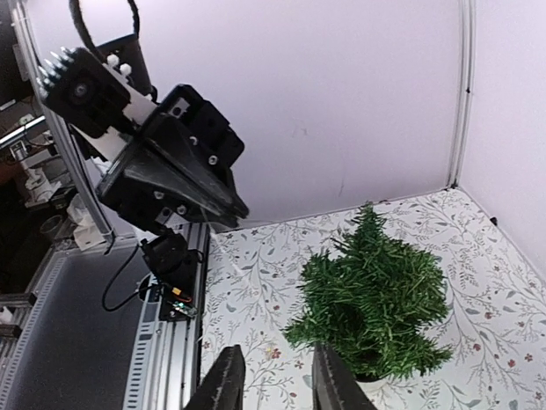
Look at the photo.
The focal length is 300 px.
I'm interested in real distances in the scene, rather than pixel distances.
<question>Give me the direct distance from the spot at column 65, row 205 to the spot at column 421, row 238.</question>
<answer>~131 cm</answer>
<question>depth of the spot at column 40, row 308</question>
<answer>~60 cm</answer>
<question>Can you estimate how far the spot at column 40, row 308 is from the spot at column 157, row 8?</question>
<answer>~79 cm</answer>
